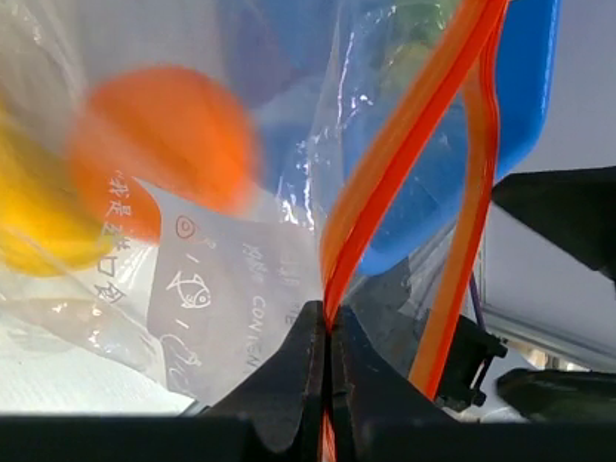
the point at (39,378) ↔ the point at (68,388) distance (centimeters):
2
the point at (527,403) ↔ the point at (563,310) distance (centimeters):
73
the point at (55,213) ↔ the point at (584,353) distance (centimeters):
78
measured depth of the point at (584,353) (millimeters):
825
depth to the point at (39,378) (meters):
0.34
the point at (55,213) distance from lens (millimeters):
283
